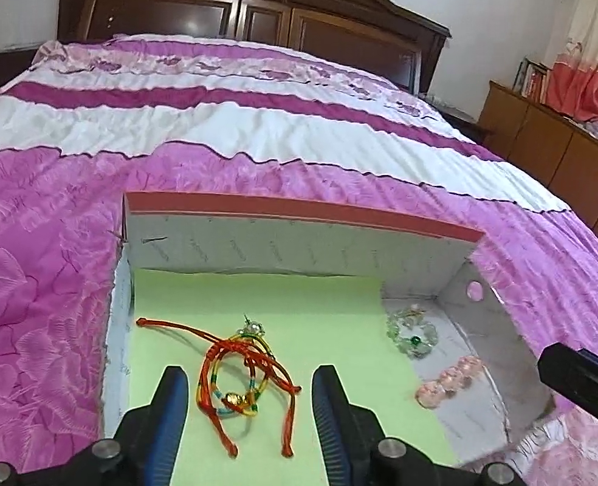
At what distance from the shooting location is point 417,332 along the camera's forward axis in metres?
0.279

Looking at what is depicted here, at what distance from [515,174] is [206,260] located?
1015 mm

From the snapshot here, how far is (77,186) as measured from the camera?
0.330 metres

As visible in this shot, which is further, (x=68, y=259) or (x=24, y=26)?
(x=24, y=26)

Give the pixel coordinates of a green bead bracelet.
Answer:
(412, 335)

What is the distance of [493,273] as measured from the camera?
0.385 metres

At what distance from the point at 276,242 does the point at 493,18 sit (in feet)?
8.172

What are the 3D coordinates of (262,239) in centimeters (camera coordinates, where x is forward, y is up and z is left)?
(24.2, 0.3, 2.4)

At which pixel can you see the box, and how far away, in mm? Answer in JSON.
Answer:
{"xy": [301, 215], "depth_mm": 236}

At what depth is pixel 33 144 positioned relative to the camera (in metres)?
0.408

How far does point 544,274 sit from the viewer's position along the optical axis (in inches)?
17.75

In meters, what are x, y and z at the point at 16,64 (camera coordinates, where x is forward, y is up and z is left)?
(1.134, 0.829, 1.159)

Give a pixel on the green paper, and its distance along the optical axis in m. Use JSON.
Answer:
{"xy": [192, 294], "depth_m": 0.243}

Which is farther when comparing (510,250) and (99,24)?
(99,24)

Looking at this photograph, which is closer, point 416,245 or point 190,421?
point 190,421

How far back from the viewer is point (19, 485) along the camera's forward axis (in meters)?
0.049

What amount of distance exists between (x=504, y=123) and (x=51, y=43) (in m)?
2.361

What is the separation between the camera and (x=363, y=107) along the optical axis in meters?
1.028

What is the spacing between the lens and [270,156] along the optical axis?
1.682 ft

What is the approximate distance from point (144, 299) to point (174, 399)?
0.155 meters
